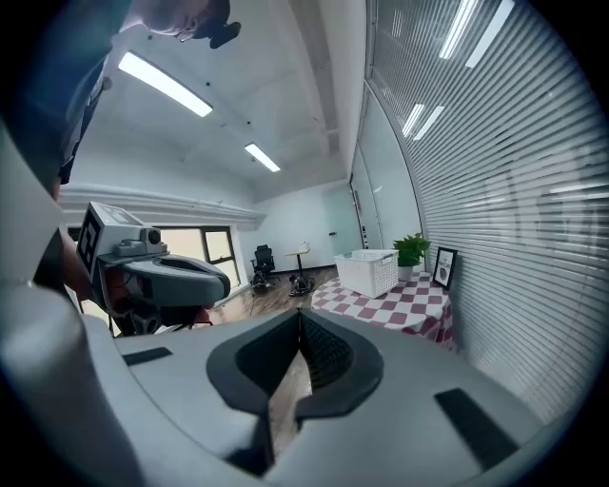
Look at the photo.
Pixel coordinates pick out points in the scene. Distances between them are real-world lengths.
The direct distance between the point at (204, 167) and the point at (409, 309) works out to 4.07 m.
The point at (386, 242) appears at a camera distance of 1.71 m.
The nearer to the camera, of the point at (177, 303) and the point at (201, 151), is the point at (177, 303).
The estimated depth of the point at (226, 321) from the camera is 2.01 m.
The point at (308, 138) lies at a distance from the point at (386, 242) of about 3.09 m.
